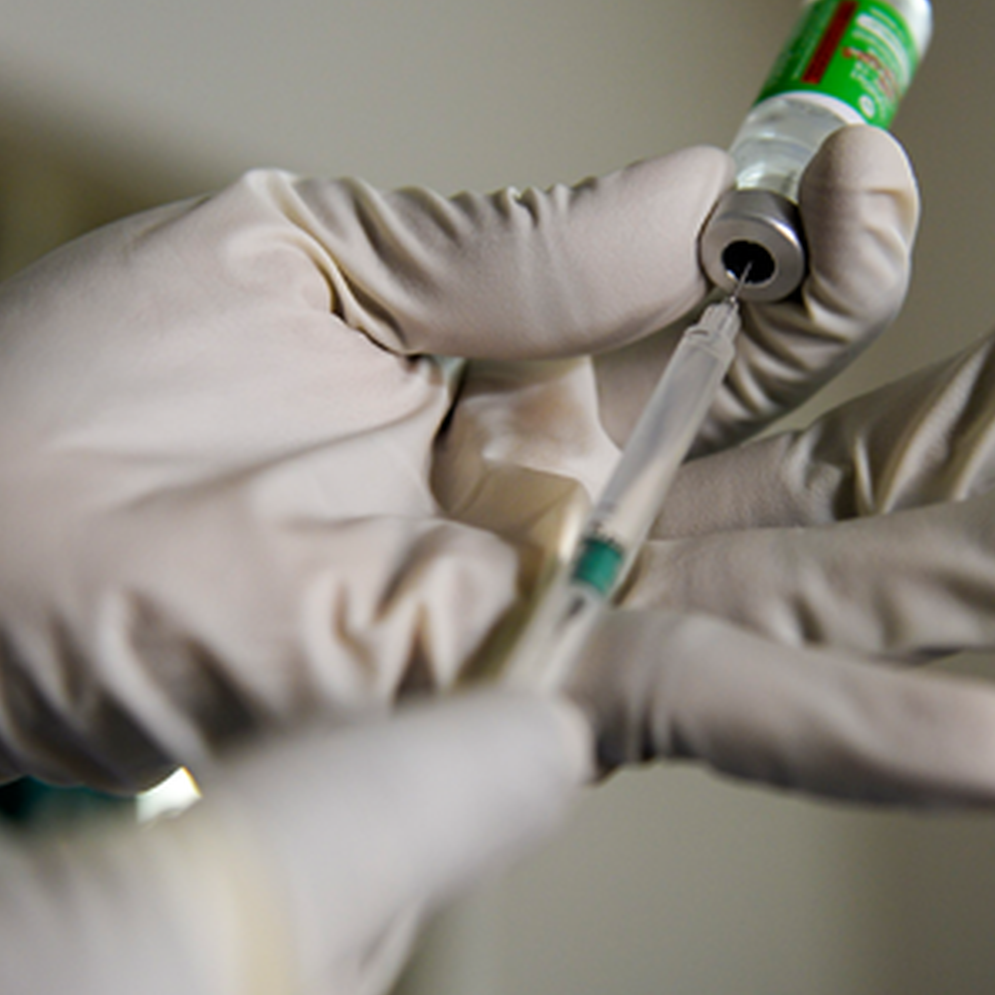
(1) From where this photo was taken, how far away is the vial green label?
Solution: About 25 centimetres.
